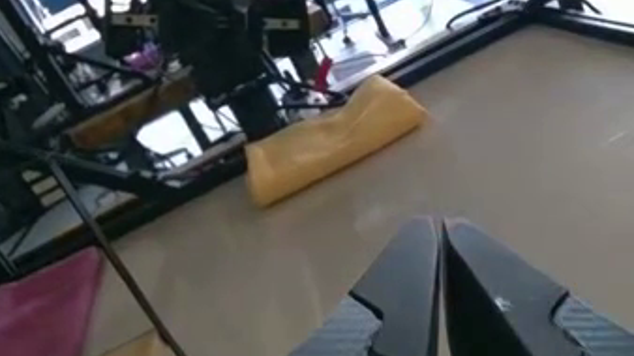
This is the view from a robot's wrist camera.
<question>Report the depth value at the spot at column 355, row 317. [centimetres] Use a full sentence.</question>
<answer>From the viewpoint of this photo, the spot at column 355, row 317 is 7.0 centimetres away.</answer>
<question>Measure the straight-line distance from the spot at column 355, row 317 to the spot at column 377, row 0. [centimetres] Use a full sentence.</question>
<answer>The straight-line distance between the spot at column 355, row 317 and the spot at column 377, row 0 is 451.9 centimetres.</answer>
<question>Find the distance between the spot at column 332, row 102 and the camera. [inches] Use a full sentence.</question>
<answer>Seen from the camera, the spot at column 332, row 102 lies at a depth of 30.8 inches.</answer>
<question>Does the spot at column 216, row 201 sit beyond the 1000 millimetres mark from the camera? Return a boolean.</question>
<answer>false</answer>
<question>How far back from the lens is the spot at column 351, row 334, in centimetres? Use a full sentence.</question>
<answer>Along the camera's viewing axis, the spot at column 351, row 334 is 6.6 centimetres out.</answer>
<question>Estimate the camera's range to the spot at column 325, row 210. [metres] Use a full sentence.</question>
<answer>From where the picture was taken, the spot at column 325, row 210 is about 0.566 metres away.</answer>
